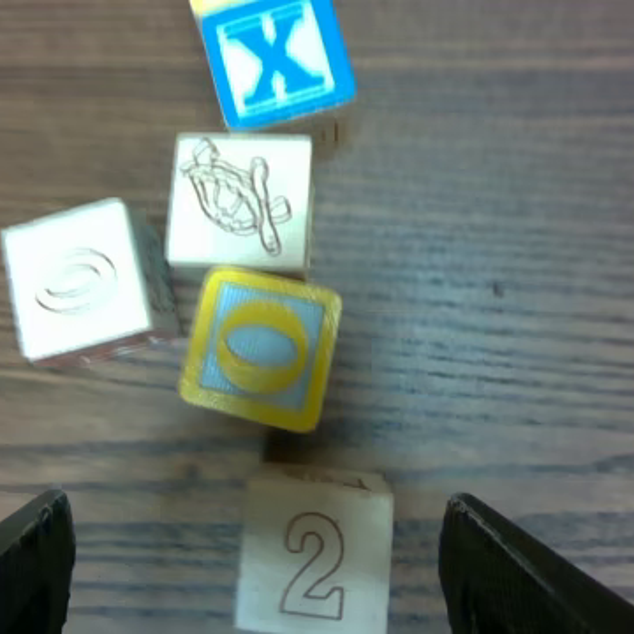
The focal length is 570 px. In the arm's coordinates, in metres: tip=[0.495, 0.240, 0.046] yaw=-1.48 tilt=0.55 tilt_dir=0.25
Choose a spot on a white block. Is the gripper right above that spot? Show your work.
White block: pixel (316, 564)
Spot straight below the gripper: (263, 497)
Gap right in the image ≈ 0.011 m
Gap up in the image ≈ -0.013 m
Image right, in the arm's axes = (cos(yaw), sin(yaw)) = (cos(-1.48), sin(-1.48)) = (0.091, -0.996)
Image up, in the arm's axes = (-sin(yaw), cos(yaw)) = (0.996, 0.091)
Move = gap right × image right + gap up × image up = 0.011 × (0.091, -0.996) + (-0.013) × (0.996, 0.091) = (-0.012, -0.012) m
New position = tip + move = (0.495, 0.240) + (-0.012, -0.012) = (0.483, 0.228) m
Distance to move = √((-0.012)² + (-0.012)²) = 0.017 m
Lined up (within 0.02 m)? 0.017 < 0.02, so yes
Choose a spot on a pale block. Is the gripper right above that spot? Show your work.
Pale block: pixel (242, 201)
Spot straight below the gripper: (263, 497)
Gap right in the image ≈ -0.005 m
Gap up in the image ≈ 0.062 m
Image right, in the arm's axes = (cos(yaw), sin(yaw)) = (cos(-1.48), sin(-1.48)) = (0.091, -0.996)
Image up, in the arm's axes = (-sin(yaw), cos(yaw)) = (0.996, 0.091)
Move = gap right × image right + gap up × image up = -0.005 × (0.091, -0.996) + 0.062 × (0.996, 0.091) = (0.061, 0.011) m
New position = tip + move = (0.495, 0.240) + (0.061, 0.011) = (0.556, 0.251) m
Distance to move = √(0.061² + 0.011²) = 0.062 m
Lined up (within 0.02 m)? 0.062 ≥ 0.02, so no
